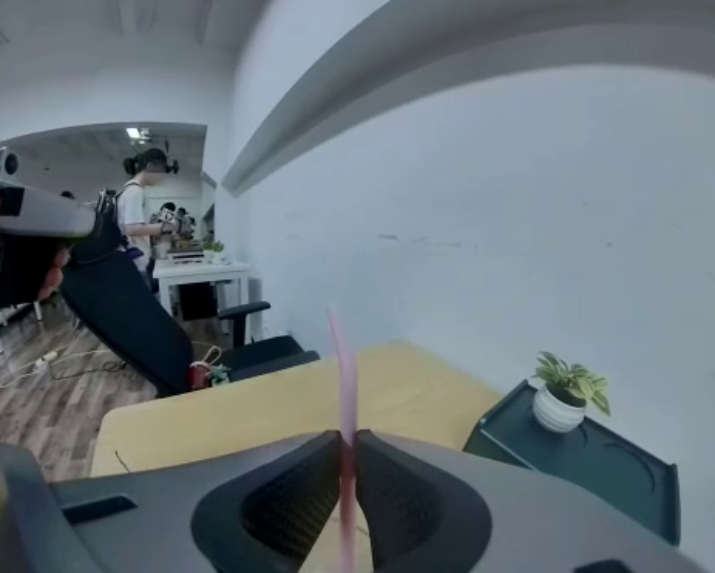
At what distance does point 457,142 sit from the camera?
424 millimetres

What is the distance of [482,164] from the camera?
1.280 feet

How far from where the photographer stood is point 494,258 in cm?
38.7

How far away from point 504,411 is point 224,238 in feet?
8.693

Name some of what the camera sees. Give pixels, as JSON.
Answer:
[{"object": "thin pink straw", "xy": [348, 396]}]

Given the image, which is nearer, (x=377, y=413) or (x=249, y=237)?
(x=377, y=413)

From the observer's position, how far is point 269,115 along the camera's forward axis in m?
0.849

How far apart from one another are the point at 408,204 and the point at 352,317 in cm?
37.5

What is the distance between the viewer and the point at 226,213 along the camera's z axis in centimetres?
218.7

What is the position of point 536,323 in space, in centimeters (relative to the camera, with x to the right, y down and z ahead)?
(29.9, 5.5, 33.0)

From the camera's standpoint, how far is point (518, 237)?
0.352m

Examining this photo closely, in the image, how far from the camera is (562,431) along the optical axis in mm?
174

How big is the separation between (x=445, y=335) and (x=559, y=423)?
0.988 feet

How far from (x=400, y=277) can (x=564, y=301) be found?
351mm

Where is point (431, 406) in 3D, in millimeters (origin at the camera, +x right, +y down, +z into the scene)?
(118, 189, 330)

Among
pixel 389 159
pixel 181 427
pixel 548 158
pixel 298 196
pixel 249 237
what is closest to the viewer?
pixel 181 427

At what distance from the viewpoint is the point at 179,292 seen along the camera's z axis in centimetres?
215.4

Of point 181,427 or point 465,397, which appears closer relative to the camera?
point 181,427
